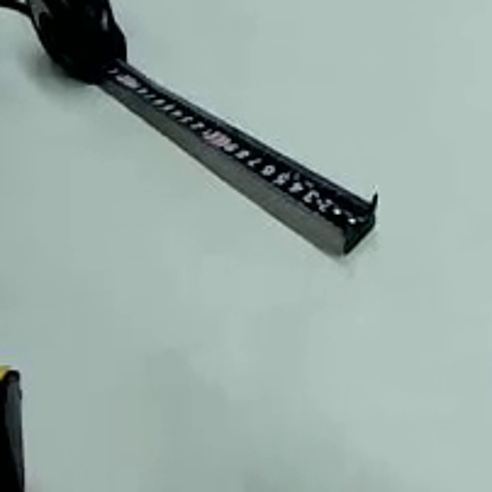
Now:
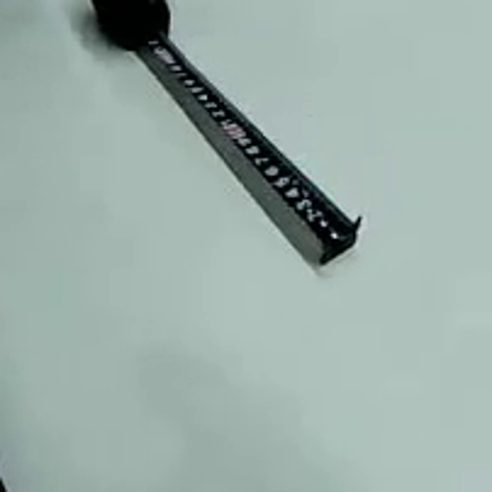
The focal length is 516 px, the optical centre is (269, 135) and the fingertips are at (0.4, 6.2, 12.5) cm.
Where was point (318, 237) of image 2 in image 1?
[336, 225]
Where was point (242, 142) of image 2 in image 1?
[229, 148]
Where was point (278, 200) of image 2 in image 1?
[283, 198]
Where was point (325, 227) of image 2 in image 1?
[340, 214]
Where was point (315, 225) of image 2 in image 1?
[329, 214]
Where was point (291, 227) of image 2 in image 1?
[302, 222]
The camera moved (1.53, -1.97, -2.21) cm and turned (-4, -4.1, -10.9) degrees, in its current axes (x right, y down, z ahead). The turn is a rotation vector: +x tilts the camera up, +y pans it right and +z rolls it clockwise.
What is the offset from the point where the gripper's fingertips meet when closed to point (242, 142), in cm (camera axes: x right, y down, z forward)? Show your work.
In image 1: (229, 148)
Lens distortion: small
Corrected for the turn = (229, 148) rotated by (4, 4.1, 10.9) degrees = (267, 108)
Parallax in y = 108 − 142 = -34 px
Pixels from centre = 108 − 135 = -27 px
Depth = (focal length × move down − pixels from centre × move ahead) / parallax = (516 × (-1.97) − (-27) × (-2.21)) / (-34) = (-1016.52 − 59.67) / (-34) = -1076.19 / (-34) = 31.7 cm
Right of the camera = (x − centre x) × depth / focal length = (242 − 269) × 31.7 / 516 = -1.7 cm
Down from the camera = (y − centre y) × depth / focal length = (142 − 135) × 31.7 / 516 = 0.4 cm
From the fingertips = (right, down, depth) − fingertips = (-1.7, 0.4, 31.7) − (0.4, 6.2, 12.5) = (-2.1, -5.8, 19.2) cm
Would the fingertips close on that exact spot? no
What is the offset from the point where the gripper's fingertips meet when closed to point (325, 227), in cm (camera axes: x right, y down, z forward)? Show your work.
In image 1: (340, 214)
Lens distortion: small
Corrected for the turn = (340, 214) rotated by (4, 4.1, 10.9) degrees = (364, 194)
Parallax in x = 364 − 325 = 39 px
Pixels from centre = 364 − 269 = 95 px
Depth = (focal length × move right − pixels from centre × move ahead) / parallax = (516 × 1.53 − 95 × (-2.21)) / 39 = (789.48 − (-209.95)) / 39 = 999.43 / 39 = 25.6 cm
Right of the camera = (x − centre x) × depth / focal length = (325 − 269) × 25.6 / 516 = 2.8 cm
Down from the camera = (y − centre y) × depth / focal length = (227 − 135) × 25.6 / 516 = 4.6 cm
From the fingertips = (right, down, depth) − fingertips = (2.8, 4.6, 25.6) − (0.4, 6.2, 12.5) = (2.4, -1.6, 13.1) cm
Would the fingertips close on that exact spot? no
